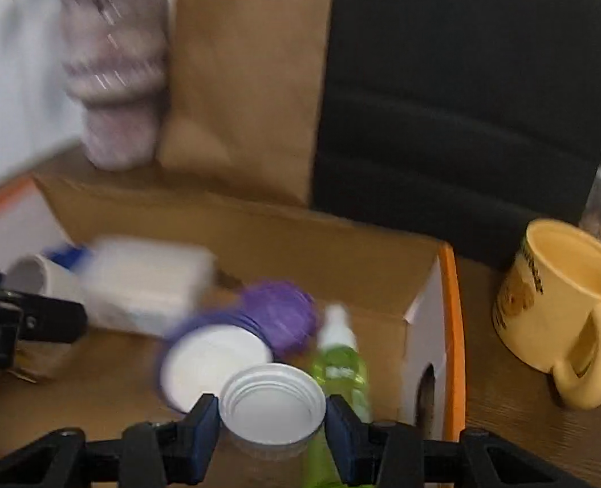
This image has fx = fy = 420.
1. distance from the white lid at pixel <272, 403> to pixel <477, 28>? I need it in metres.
0.32 m
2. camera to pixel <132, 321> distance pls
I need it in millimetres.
248 mm
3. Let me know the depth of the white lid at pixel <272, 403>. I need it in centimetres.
14 cm
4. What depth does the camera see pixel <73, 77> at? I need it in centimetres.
43 cm
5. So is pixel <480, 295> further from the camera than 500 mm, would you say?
nope
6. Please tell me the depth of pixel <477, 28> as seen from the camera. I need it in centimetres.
29 cm
